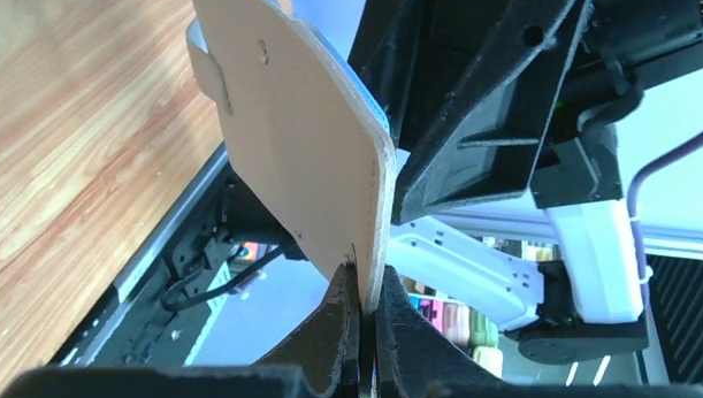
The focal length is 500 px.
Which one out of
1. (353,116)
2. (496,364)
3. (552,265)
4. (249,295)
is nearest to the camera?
(353,116)

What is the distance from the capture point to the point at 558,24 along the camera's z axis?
17.2 centimetres

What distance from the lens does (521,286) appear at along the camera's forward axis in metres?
0.46

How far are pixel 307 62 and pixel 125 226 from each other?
28.7 centimetres

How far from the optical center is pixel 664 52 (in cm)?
25.4

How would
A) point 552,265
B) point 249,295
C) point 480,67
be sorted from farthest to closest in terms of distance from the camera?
point 249,295
point 552,265
point 480,67

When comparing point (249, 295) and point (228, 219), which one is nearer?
point (228, 219)

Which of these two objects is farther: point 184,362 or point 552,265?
point 552,265

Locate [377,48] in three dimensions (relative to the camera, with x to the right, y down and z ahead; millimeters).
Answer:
(10, -57, 191)

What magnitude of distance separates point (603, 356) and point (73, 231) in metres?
0.46

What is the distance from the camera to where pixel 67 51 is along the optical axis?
0.30 metres

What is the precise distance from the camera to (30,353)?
0.29 m

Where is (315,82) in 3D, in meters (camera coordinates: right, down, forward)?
(-0.009, -0.028, 0.123)

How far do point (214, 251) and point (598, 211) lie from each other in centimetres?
33.0

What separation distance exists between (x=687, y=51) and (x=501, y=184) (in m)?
0.14

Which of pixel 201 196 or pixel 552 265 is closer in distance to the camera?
pixel 201 196

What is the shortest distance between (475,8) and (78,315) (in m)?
0.30

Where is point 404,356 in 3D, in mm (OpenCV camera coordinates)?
(9, 26, 81)

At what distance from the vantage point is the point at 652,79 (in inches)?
10.66

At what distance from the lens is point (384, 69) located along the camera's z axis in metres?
0.20

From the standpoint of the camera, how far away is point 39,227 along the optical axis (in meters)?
0.29

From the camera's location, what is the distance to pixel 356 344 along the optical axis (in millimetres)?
87

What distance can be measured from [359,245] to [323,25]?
1.970 ft
